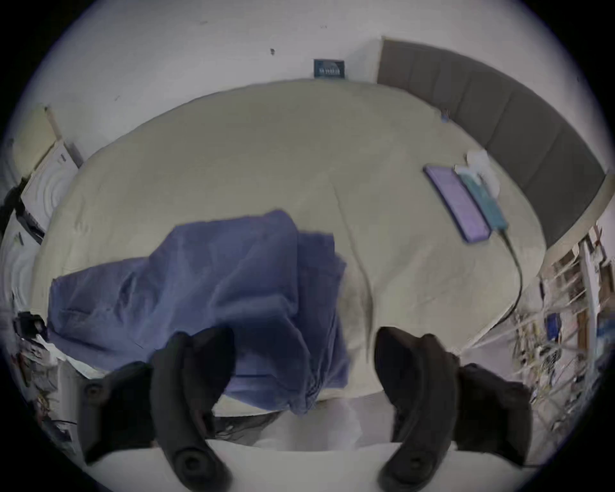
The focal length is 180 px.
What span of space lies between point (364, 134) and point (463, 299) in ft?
1.133

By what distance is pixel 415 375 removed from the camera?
0.044 metres

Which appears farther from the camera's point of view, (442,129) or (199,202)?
(442,129)

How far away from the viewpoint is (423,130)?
1.148 feet

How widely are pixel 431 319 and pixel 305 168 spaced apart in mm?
263

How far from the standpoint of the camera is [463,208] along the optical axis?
0.238 m

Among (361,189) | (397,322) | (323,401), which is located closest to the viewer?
(323,401)

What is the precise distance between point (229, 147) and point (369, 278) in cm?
33.2

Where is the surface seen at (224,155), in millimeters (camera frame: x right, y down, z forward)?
(-151, -165, 284)

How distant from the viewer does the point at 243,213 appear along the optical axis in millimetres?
221

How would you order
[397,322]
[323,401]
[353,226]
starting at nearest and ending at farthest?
[323,401] → [397,322] → [353,226]

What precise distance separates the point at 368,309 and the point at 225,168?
289mm

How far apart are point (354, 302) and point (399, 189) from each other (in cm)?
18.9

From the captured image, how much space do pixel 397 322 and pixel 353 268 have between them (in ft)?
0.244

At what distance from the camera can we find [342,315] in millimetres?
166

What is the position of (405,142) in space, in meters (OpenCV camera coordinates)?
(0.211, -0.226, 0.316)

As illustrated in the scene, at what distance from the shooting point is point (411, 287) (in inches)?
7.02

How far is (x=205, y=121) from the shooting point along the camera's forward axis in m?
0.389

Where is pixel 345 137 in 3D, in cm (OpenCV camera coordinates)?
(7.4, -21.3, 31.1)

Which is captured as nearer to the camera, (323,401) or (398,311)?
(323,401)

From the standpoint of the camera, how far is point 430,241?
20.8cm

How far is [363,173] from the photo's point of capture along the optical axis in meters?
0.260
